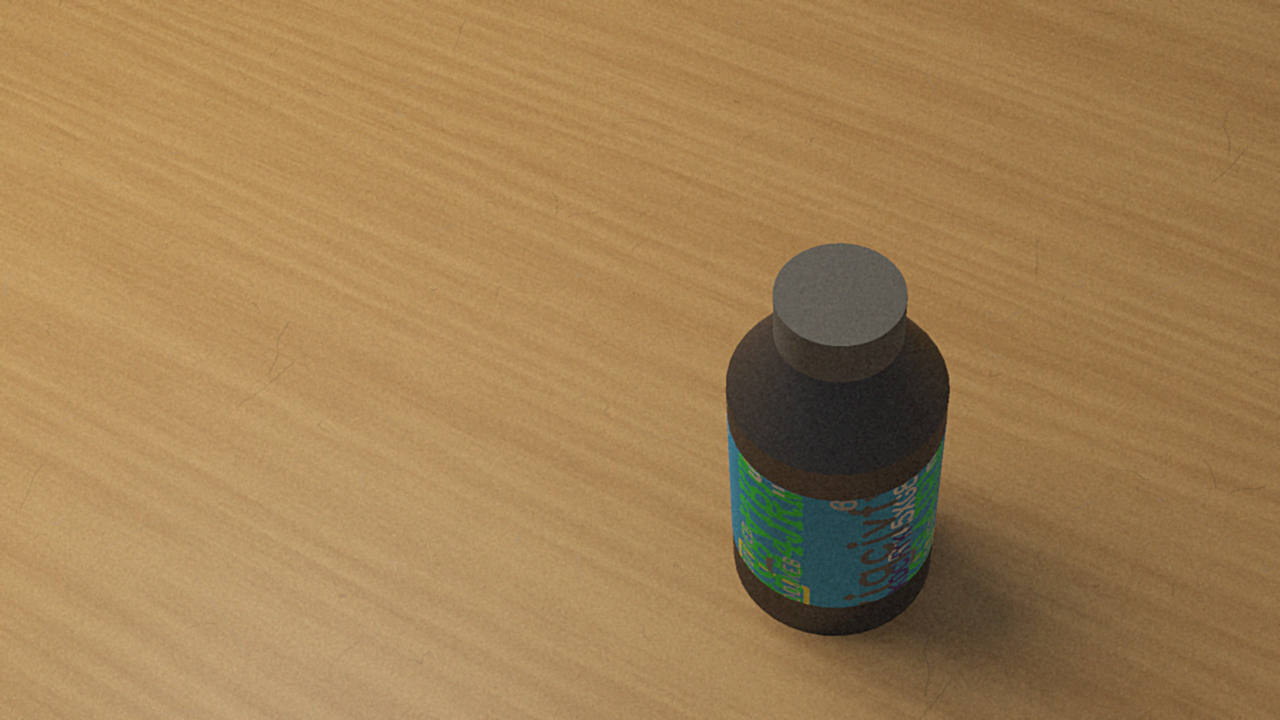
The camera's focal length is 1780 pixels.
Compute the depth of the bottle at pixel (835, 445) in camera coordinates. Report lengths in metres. 0.404 m
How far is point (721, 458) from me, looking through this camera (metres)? 0.502 m
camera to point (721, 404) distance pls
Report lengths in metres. 0.514 m
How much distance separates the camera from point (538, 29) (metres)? 0.618 m
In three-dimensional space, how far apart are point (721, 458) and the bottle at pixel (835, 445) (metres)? 0.101 m
